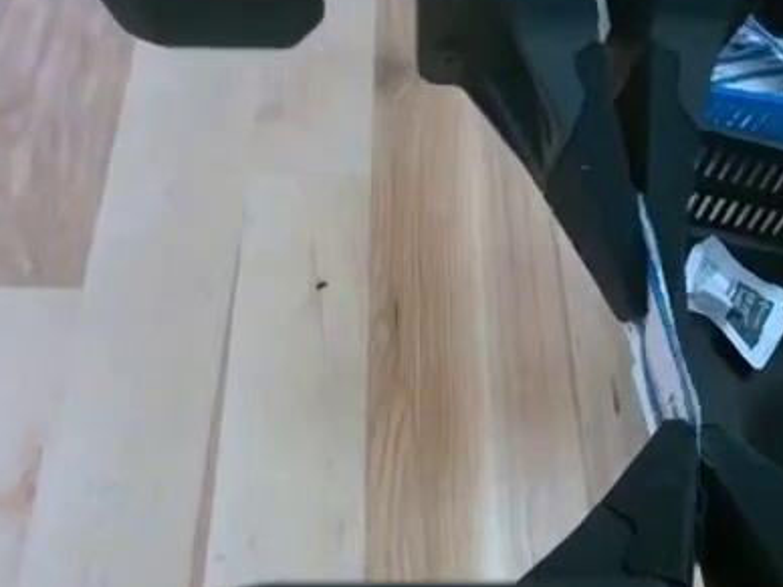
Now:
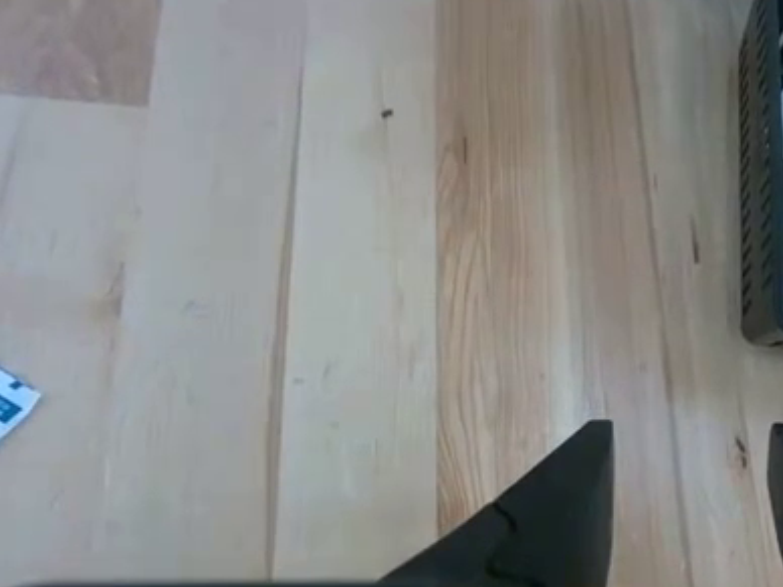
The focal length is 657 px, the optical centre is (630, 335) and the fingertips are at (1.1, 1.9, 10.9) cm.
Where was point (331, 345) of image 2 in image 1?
[256, 516]
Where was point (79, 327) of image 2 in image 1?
out of view
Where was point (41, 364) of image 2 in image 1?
out of view
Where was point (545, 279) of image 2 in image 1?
[473, 437]
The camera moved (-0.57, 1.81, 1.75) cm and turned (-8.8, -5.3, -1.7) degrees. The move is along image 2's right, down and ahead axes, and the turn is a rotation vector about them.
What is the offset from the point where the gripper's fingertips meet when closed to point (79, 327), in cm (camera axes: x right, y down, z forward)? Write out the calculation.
Same point in image 1: out of view, so can't triangulate
Depth by eye ≈ 18.2 cm
Right of the camera = (x - centre x) × depth / focal length = (79 - 630) × 18.2 / 657 = -15.3 cm
Down from the camera = (y - centre y) × depth / focal length = (327 - 335) × 18.2 / 657 = -0.2 cm
Offset = (right, down, depth) - fingertips = (-15.3, -0.2, 18.2) - (1.1, 1.9, 10.9) = (-16.4, -2.1, 7.3) cm
If I closed now, would that point be between the fingertips? no
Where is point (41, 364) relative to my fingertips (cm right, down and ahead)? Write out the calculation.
Same point in image 1: out of view, so can't triangulate
Depth by eye ≈ 17.7 cm
Right of the camera = (x - centre x) × depth / focal length = (41 - 630) × 17.7 / 657 = -15.9 cm
Down from the camera = (y - centre y) × depth / focal length = (364 - 335) × 17.7 / 657 = 0.8 cm
Offset = (right, down, depth) - fingertips = (-15.9, 0.8, 17.7) - (1.1, 1.9, 10.9) = (-17.0, -1.1, 6.8) cm
If I closed now, would that point be between the fingertips? no
